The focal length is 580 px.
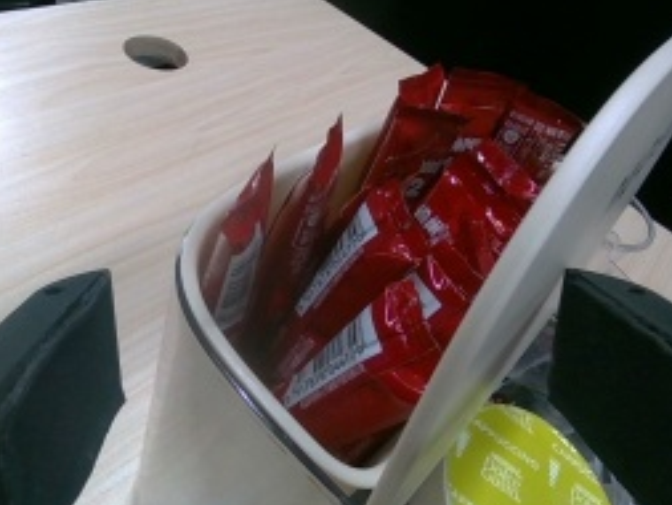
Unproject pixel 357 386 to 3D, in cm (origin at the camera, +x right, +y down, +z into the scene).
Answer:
(0.4, 2.9, 12.3)

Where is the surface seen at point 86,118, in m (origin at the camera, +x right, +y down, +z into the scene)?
(-0.160, -0.086, 0.357)

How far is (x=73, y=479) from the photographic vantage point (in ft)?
0.26

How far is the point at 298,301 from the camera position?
0.513 ft

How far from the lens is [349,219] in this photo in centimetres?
15.1

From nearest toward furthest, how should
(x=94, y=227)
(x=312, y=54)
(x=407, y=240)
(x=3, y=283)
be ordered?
1. (x=407, y=240)
2. (x=3, y=283)
3. (x=94, y=227)
4. (x=312, y=54)

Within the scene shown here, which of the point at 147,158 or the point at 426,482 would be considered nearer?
the point at 426,482

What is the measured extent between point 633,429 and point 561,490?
8.9cm

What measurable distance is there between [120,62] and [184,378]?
0.35 meters

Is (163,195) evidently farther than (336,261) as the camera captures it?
Yes

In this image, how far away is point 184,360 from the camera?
0.13 meters

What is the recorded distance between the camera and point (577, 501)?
150mm

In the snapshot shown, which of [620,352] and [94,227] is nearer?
[620,352]

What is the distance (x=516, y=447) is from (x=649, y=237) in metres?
0.40

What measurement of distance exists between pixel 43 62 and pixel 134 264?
0.19 metres

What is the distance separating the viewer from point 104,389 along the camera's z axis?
3.53 inches

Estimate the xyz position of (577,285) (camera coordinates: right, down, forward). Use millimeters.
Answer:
(33, 5, 83)

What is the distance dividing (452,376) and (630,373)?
0.02 m

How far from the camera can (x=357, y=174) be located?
18.2cm

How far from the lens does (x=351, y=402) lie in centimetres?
12.4

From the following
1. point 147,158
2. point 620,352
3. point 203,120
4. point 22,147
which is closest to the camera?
point 620,352

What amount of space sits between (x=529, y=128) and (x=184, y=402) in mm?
146

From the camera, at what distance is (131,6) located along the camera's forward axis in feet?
1.56
